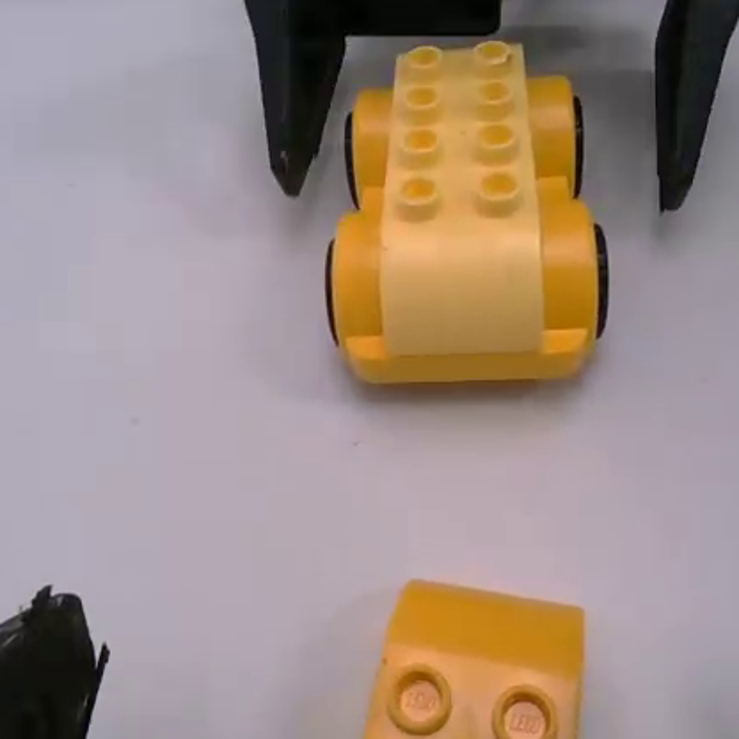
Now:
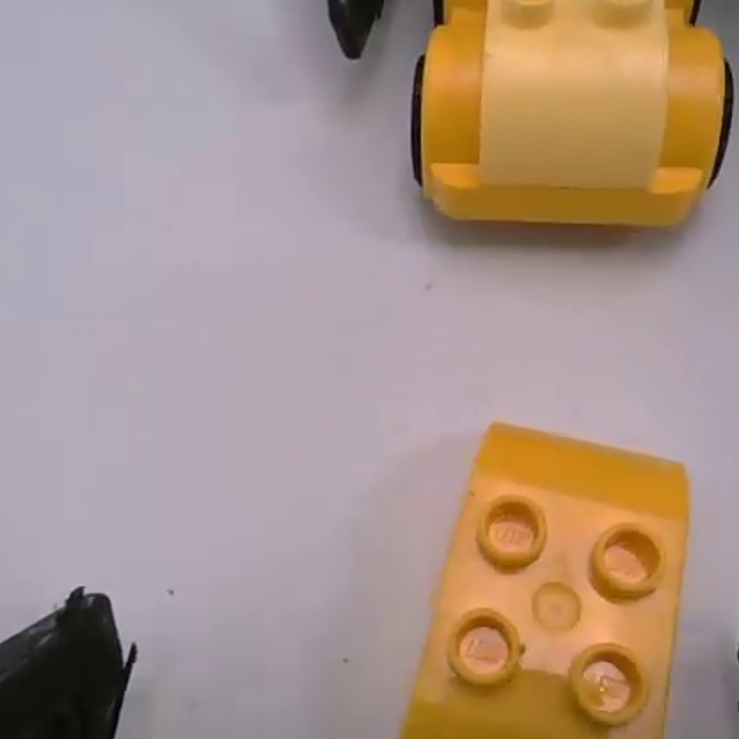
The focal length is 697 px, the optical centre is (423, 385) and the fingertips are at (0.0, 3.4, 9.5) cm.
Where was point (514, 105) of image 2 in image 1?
[409, 290]
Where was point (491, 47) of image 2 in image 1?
[386, 240]
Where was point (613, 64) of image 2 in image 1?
[493, 249]
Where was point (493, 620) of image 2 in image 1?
out of view
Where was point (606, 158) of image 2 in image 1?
[497, 328]
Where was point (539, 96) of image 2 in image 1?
[431, 280]
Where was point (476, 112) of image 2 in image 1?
[378, 298]
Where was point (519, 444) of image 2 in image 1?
[429, 605]
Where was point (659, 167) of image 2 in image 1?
[546, 330]
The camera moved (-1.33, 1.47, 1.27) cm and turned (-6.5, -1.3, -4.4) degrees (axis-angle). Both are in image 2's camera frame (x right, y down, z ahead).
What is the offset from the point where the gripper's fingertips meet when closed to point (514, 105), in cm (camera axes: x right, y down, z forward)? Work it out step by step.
In image 1: (409, 290)
Lens distortion: small
Without the rotation = (409, 290) rotated by (6.5, 1.3, 4.4) degrees = (435, 208)
Parallax in y = 208 - 105 = 103 px
Pixels from centre = 208 - 385 = -177 px
Depth = (focal length * move down - pixels from centre * move ahead) / parallax = (697 * 1.47 - (-177) * 1.27) / 103 = (1024.59 - (-224.79)) / 103 = 1249.38 / 103 = 12.1 cm
Right of the camera = (x - centre x) * depth / focal length = (514 - 423) * 12.1 / 697 = 1.6 cm
Down from the camera = (y - centre y) * depth / focal length = (105 - 385) * 12.1 / 697 = -4.9 cm
Offset = (right, down, depth) - fingertips = (1.6, -4.9, 12.1) - (0.0, 3.4, 9.5) = (1.6, -8.3, 2.6) cm
Would the fingertips close on that exact spot? no
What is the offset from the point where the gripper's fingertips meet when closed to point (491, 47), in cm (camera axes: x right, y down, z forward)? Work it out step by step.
In image 1: (386, 240)
Lens distortion: small
Without the rotation = (386, 240) rotated by (6.5, 1.3, 4.4) degrees = (416, 153)
Parallax in y = 153 - 47 = 106 px
Pixels from centre = 153 - 385 = -232 px
Depth = (focal length * move down - pixels from centre * move ahead) / parallax = (697 * 1.47 - (-232) * 1.27) / 106 = (1024.59 - (-294.64)) / 106 = 1319.23 / 106 = 12.4 cm
Right of the camera = (x - centre x) * depth / focal length = (491 - 423) * 12.4 / 697 = 1.2 cm
Down from the camera = (y - centre y) * depth / focal length = (47 - 385) * 12.4 / 697 = -6.0 cm
Offset = (right, down, depth) - fingertips = (1.2, -6.0, 12.4) - (0.0, 3.4, 9.5) = (1.2, -9.4, 2.9) cm
Would the fingertips close on that exact spot? no
